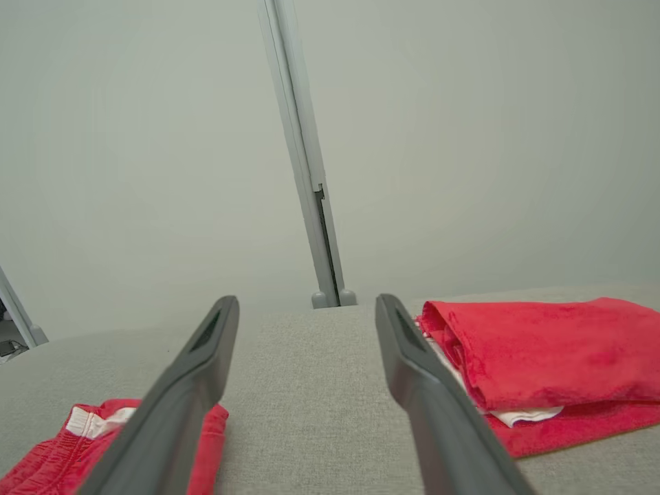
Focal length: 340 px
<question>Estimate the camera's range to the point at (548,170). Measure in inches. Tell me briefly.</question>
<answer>28 inches from the camera.</answer>
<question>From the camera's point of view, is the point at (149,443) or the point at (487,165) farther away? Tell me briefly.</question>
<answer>The point at (487,165) is farther.</answer>
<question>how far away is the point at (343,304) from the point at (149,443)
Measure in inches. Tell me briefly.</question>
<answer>I'd say 31 inches.</answer>
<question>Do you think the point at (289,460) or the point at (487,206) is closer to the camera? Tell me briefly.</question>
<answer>The point at (289,460) is closer to the camera.</answer>
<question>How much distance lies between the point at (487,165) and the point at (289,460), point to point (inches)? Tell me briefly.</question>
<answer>About 26 inches apart.</answer>
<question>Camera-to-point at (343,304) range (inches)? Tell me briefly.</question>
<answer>The camera is 33 inches from the point at (343,304).</answer>
